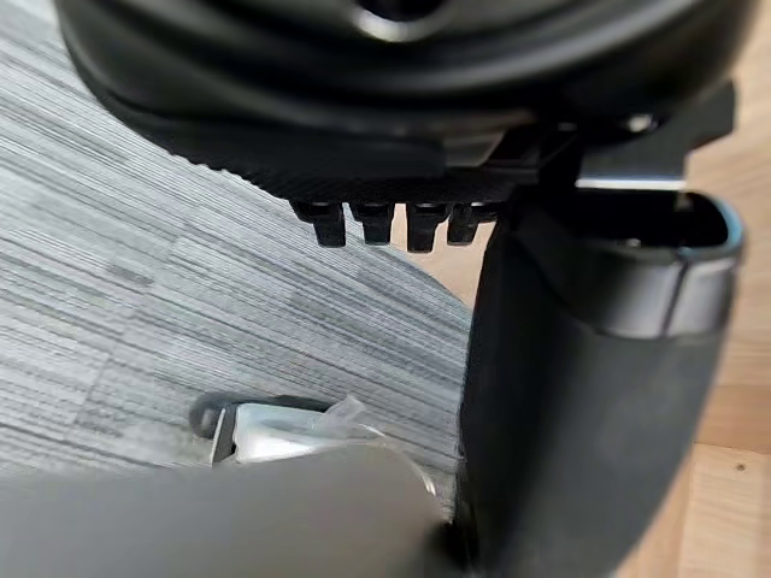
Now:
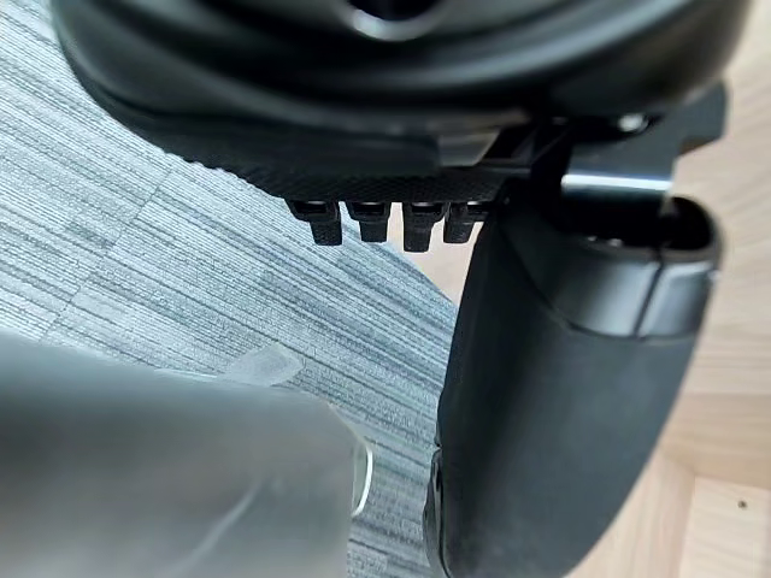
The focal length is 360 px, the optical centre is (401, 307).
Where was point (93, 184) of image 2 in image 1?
[125, 225]
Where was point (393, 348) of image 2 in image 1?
[415, 352]
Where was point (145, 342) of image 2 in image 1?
[192, 371]
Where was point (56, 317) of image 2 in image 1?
[108, 356]
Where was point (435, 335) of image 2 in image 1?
[452, 336]
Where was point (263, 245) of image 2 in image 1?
[289, 267]
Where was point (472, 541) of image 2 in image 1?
on the gripper
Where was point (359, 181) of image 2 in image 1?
on the gripper
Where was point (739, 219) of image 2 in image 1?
hidden
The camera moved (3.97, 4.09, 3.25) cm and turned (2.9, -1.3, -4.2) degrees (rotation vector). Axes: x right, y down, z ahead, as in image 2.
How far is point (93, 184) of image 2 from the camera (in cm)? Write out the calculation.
Same point in image 1: (125, 225)
Lens distortion: small
Corrected for the turn = (125, 225) rotated by (-2.9, 1.3, 4.2) degrees = (147, 226)
Shift in x = 147 - 93 = 54 px
Pixels from centre = 147 - 401 = -254 px
Depth = (focal length * move right - pixels from centre * move ahead) / shift = (360 * 3.97 - (-254) * 3.25) / 54 = (1429.2 - (-825.5)) / 54 = 2254.7 / 54 = 41.8 cm
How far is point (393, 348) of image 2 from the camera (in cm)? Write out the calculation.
Same point in image 1: (415, 352)
Lens distortion: small
Corrected for the turn = (415, 352) rotated by (-2.9, 1.3, 4.2) degrees = (419, 372)
Shift in x = 419 - 393 = 26 px
Pixels from centre = 419 - 401 = 18 px
Depth = (focal length * move right - pixels from centre * move ahead) / shift = (360 * 3.97 - 18 * 3.25) / 26 = (1429.2 - 58.5) / 26 = 1370.7 / 26 = 52.7 cm
